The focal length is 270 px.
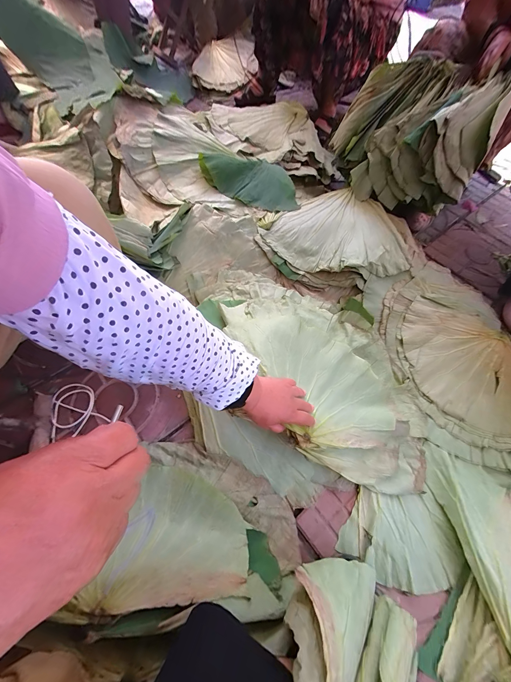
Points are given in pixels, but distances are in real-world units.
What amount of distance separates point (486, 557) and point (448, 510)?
0.086 metres

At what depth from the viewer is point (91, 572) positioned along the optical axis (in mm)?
165

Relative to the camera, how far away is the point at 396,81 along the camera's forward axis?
2.730 ft

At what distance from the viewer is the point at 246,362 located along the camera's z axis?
41.1 cm

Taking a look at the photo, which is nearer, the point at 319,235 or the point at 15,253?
the point at 15,253

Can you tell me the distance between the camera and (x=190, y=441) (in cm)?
64.0

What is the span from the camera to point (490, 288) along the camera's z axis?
90.6 cm

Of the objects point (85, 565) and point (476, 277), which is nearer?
point (85, 565)

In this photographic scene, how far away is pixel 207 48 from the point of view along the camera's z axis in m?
1.602

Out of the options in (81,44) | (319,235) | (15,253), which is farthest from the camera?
(81,44)

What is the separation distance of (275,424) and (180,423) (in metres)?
0.286

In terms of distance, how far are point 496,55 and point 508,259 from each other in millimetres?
646

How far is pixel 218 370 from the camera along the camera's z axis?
372 millimetres

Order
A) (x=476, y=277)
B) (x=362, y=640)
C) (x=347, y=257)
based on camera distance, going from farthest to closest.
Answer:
1. (x=476, y=277)
2. (x=347, y=257)
3. (x=362, y=640)

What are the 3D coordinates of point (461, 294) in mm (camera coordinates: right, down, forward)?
(670, -149, 837)

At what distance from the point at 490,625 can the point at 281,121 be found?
1.660 m

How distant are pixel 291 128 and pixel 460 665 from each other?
1690 mm

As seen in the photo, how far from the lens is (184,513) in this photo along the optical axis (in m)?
0.541

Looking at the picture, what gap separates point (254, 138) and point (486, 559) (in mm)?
1493

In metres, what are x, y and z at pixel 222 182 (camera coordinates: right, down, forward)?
(-0.113, -0.578, 1.006)

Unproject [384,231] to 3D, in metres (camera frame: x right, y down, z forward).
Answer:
(0.416, -0.350, 0.845)

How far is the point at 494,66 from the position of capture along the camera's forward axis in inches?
33.74

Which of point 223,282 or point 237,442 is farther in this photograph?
point 223,282
